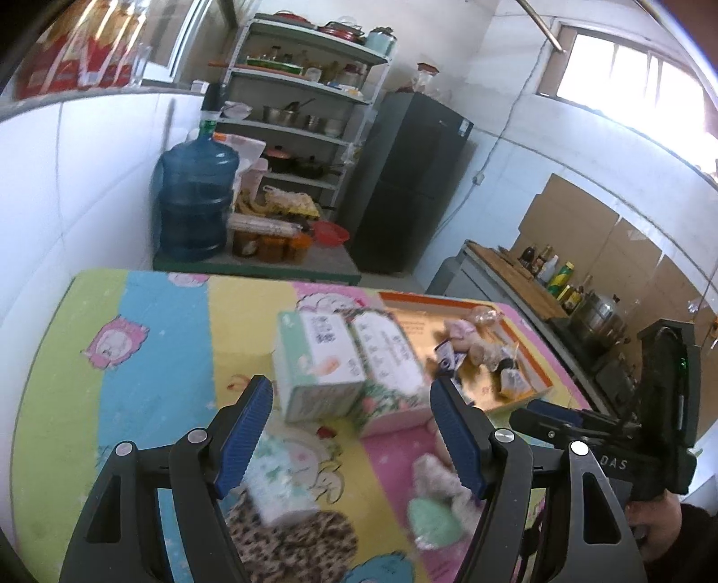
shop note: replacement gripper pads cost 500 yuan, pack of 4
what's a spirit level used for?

it's used to check whether a surface is perfectly horizontal or vertical.

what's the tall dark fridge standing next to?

a metal shelf rack full of pots

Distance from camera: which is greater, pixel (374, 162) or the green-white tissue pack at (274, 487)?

pixel (374, 162)

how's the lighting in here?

daylight from a bright, overexposed window

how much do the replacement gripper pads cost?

they cost 500 yuan.

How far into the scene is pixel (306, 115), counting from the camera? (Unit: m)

1.72

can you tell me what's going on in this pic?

it's a kitchen seen from above a table with a colorful cartoon tablecloth, with black and blue gripper jaws in front, boxes and a tray on the table, and shelves and a fridge behind.

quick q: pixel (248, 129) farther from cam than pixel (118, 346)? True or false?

True

